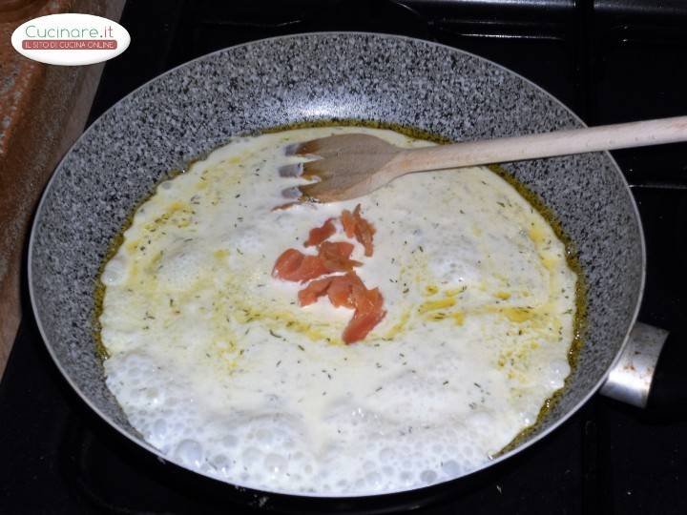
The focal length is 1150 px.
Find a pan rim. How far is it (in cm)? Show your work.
Pixel: (289, 493)
Edge pixels: (27, 264), (642, 283)
Apparent span = sqrt((642 - 27)^2 + (283 - 264)^2) = 615 px
True span ≈ 24.9 cm
Distance = focal length * true span / apparent span = 1150 * 24.9 / 615 = 46.6 cm
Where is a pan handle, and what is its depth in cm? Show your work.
Pixel: (651, 371)
Edge pixels: (647, 408), (655, 327)
Apparent span = sqrt((655 - 647)^2 + (408 - 327)^2) = 81 px
True span ≈ 3.5 cm
Distance = focal length * true span / apparent span = 1150 * 3.5 / 81 = 49.7 cm
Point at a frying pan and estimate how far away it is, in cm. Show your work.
Pixel: (334, 94)
Edge pixels: (52, 175), (634, 209)
Apparent span = sqrt((634 - 52)^2 + (209 - 175)^2) = 583 px
True span ≈ 30.3 cm
Distance = focal length * true span / apparent span = 1150 * 30.3 / 583 = 59.8 cm
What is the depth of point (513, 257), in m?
0.567
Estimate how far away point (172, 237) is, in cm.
57.4
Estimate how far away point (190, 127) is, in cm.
61.7
